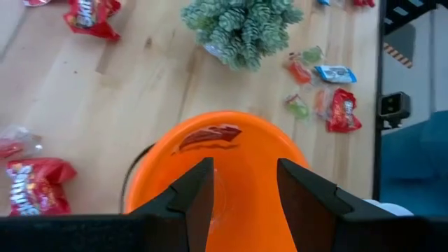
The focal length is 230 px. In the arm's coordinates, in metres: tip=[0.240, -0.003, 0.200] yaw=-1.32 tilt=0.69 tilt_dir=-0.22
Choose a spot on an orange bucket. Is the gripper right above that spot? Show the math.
Orange bucket: at (229, 136)
Where the gripper would land: (179, 179)
Offset right in the image ≈ 0.033 m
Offset up in the image ≈ 0.041 m
Image right, in the arm's axes = (cos(yaw), sin(yaw)) = (cos(-1.32), sin(-1.32)) = (0.248, -0.969)
Image up, in the arm's axes = (-sin(yaw), cos(yaw)) = (0.969, 0.248)
Move = offset right · image right + offset up · image up = 0.033 · (0.248, -0.969) + 0.041 · (0.969, 0.248) = (0.048, -0.022) m
Goal = tip + move = (0.240, -0.003) + (0.048, -0.022) = (0.288, -0.025) m
Length of the move = √(0.048² + (-0.022)²) = 0.053 m
Lined up (within 0.02 m)? 0.053 ≥ 0.02, so no
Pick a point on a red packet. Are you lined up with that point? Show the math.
Red packet: at (38, 174)
Where the gripper would land: (179, 179)
Offset right in the image ≈ -0.148 m
Offset up in the image ≈ 0.003 m
Image right, in the arm's axes = (cos(yaw), sin(yaw)) = (cos(-1.32), sin(-1.32)) = (0.248, -0.969)
Image up, in the arm's axes = (-sin(yaw), cos(yaw)) = (0.969, 0.248)
Move = offset right · image right + offset up · image up = -0.148 · (0.248, -0.969) + 0.003 · (0.969, 0.248) = (-0.034, 0.144) m
Goal = tip + move = (0.240, -0.003) + (-0.034, 0.144) = (0.206, 0.141) m
Length of the move = √((-0.034)² + 0.144²) = 0.148 m
Lined up (within 0.02 m)? 0.148 ≥ 0.02, so no
